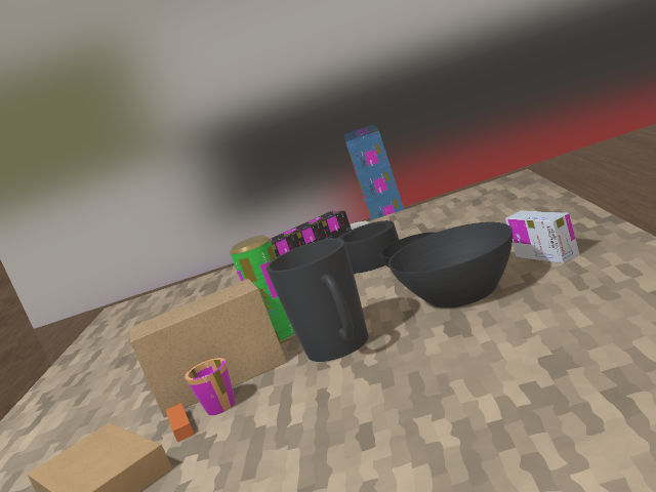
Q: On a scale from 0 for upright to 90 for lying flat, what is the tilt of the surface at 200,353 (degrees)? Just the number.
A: 0
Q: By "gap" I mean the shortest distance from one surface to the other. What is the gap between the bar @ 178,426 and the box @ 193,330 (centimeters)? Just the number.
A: 1.4
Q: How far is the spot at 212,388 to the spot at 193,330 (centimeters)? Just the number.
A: 7.8
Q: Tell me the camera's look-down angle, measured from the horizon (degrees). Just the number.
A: 14
